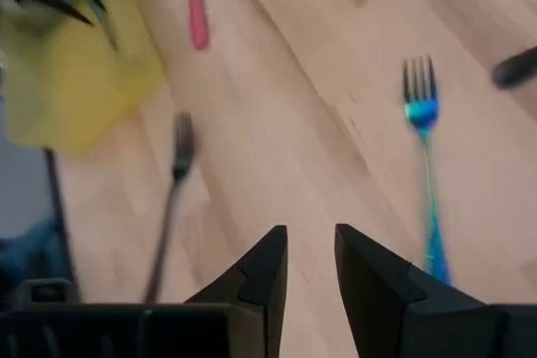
(1) Horizontally speaking, is the blue iridescent fork at (420, 89) between the red handle at (199, 23) and the right edge of the image?
Solution: yes
(2) In a camera coordinate system whose z axis points into the scene, would the red handle at (199, 23) sit at a higher z than the blue iridescent fork at (420, 89)?
Solution: yes
(3) Which side of the red handle at (199, 23), right or left from the camera's view, can a gripper come in from sideways with no risk of bumping the blue iridescent fork at (420, 89)?
Solution: left
(4) Going from the top of the image toward the bottom, which do you get to later: the red handle at (199, 23) or the blue iridescent fork at (420, 89)?
Solution: the blue iridescent fork
